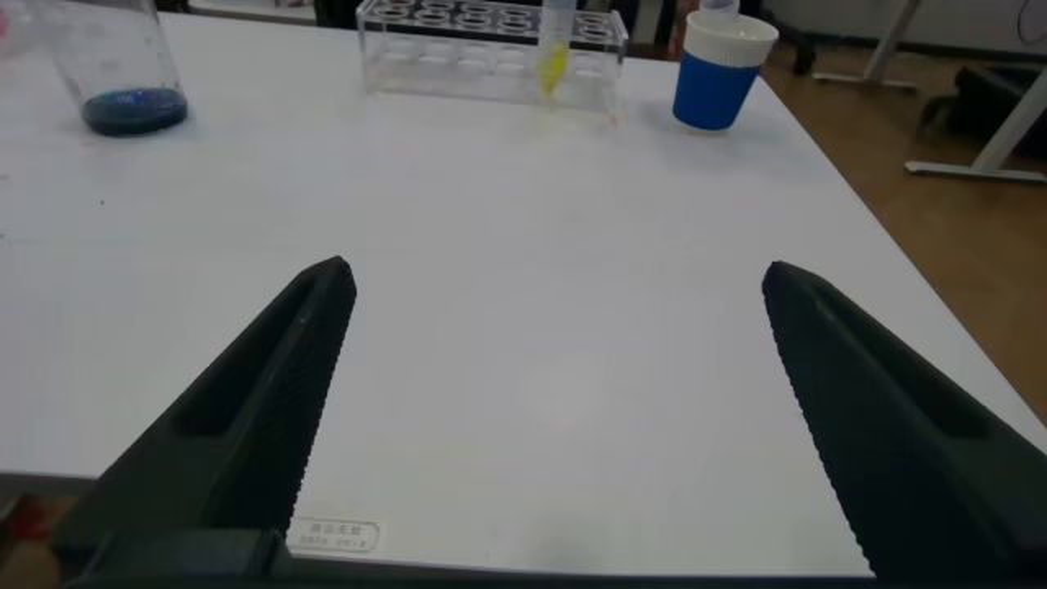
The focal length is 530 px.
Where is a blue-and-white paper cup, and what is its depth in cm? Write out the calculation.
Location: (725, 46)
Opposite edges: (681, 65), (755, 77)
Apparent span = √((755 - 681)² + (77 - 65)²) = 75 px
Real span ≈ 6.4 cm
Depth = focal length × real span / apparent span = 530 × 6.4 / 75 = 45.2 cm
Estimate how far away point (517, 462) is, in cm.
23.8
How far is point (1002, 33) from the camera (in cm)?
321.8
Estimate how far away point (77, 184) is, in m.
0.36
